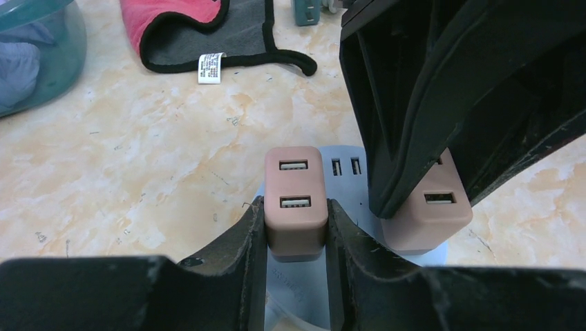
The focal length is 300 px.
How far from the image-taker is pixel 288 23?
32.8cm

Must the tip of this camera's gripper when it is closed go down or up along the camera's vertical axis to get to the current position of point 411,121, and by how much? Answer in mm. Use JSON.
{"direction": "up", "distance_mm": 32}

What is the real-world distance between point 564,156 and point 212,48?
1.005 ft

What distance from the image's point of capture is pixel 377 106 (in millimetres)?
108

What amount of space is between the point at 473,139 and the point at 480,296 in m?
0.098

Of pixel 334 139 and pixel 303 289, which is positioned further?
pixel 334 139

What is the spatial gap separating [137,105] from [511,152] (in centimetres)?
27.5

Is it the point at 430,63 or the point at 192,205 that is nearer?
the point at 430,63

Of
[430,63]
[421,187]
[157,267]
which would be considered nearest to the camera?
[157,267]

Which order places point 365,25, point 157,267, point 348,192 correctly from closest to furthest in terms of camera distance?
point 157,267 < point 365,25 < point 348,192

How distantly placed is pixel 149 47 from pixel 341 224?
0.904 ft

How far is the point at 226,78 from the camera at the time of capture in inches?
11.00

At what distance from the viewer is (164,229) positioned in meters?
0.196

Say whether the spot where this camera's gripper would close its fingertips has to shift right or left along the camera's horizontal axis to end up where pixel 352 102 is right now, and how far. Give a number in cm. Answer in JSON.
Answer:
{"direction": "right", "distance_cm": 2.4}

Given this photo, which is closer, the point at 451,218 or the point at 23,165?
the point at 451,218

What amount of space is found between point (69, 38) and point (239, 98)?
0.184 metres

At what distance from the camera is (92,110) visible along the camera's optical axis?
0.860ft

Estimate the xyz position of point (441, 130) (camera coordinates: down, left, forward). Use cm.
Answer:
(-1.0, -4.1, 8.4)

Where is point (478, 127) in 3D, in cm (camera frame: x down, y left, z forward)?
(-1.4, -6.7, 11.0)

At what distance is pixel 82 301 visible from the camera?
0.102 ft

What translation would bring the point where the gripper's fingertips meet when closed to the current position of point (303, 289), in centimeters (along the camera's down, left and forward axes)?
(4.2, -0.3, -0.2)

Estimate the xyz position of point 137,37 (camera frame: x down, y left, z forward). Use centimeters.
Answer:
(-12.3, 15.4, 28.3)

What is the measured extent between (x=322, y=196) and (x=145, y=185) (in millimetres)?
153

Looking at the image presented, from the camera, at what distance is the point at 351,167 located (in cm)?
18.4

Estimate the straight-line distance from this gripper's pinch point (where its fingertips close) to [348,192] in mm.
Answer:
39

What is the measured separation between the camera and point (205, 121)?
249mm

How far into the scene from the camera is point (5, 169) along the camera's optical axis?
22.9cm
